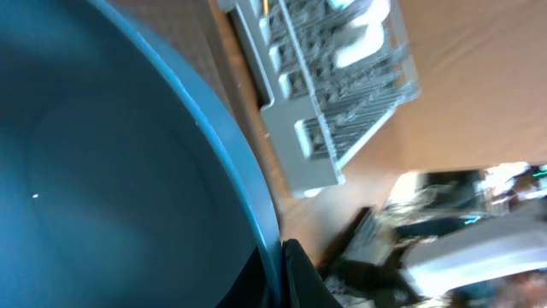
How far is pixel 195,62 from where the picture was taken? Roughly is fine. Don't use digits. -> Thirty-six centimetres
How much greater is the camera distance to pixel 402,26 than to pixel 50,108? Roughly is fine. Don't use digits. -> Sixty-seven centimetres
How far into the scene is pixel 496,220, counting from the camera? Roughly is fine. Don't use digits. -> Thirty-five centimetres
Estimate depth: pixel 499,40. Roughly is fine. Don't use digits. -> Sixty-eight centimetres
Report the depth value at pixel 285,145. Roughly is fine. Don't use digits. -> Forty-four centimetres
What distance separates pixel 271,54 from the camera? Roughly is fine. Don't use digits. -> Thirty-nine centimetres
